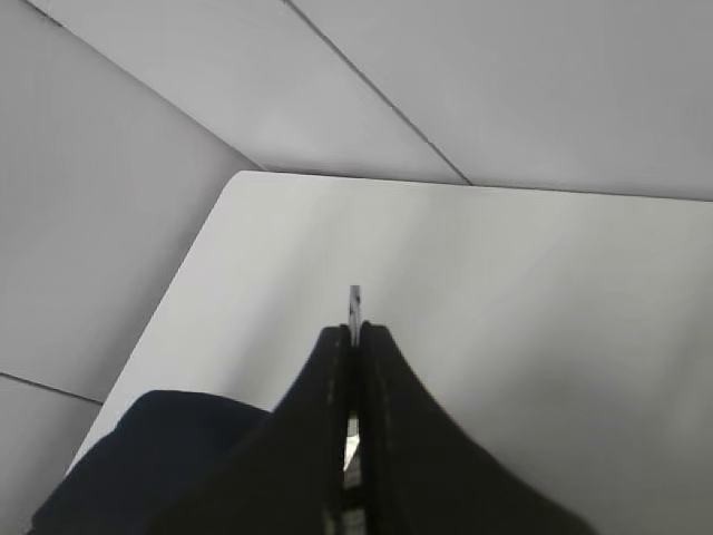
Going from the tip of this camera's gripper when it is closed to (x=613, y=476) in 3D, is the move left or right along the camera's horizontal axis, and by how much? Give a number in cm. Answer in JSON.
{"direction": "right", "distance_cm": 11.6}

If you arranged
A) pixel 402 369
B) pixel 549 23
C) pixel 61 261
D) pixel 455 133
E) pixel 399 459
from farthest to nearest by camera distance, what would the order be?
pixel 61 261 → pixel 455 133 → pixel 549 23 → pixel 402 369 → pixel 399 459

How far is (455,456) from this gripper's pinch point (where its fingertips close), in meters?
0.052

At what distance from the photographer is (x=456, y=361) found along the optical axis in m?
0.337

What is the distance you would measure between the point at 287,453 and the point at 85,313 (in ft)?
2.240

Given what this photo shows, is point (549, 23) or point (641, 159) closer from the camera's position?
point (549, 23)

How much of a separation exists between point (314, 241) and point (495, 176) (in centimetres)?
19.8

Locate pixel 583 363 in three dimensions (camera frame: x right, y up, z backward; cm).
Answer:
(11.5, -6.0, -28.2)

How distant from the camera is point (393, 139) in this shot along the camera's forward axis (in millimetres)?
398

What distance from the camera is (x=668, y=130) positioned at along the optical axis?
9.45 inches

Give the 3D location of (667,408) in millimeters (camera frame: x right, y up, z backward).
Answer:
(138, -72, -246)

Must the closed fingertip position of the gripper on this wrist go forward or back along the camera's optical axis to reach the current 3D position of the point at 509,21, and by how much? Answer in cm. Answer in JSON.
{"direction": "forward", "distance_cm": 10.2}

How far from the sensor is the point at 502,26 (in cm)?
22.7

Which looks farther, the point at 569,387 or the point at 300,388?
the point at 569,387

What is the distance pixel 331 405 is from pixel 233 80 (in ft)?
1.373

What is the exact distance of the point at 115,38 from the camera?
51.7 centimetres

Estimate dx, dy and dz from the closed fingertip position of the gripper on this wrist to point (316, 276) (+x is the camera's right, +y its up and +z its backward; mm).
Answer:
(-36, -1, -362)

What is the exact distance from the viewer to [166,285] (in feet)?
2.365

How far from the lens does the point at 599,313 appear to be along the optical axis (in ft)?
0.943

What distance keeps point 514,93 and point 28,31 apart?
53.6 centimetres

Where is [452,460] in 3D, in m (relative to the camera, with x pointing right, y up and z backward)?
(0.012, -0.027, -0.070)

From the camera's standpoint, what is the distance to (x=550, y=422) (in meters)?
0.280

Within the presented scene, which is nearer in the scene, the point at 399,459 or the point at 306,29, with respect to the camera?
the point at 399,459

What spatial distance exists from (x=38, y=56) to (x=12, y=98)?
0.052 meters

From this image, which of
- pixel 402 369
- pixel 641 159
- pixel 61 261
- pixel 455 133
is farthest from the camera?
pixel 61 261

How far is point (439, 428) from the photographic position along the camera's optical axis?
0.078m

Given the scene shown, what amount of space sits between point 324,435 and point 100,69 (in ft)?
2.134
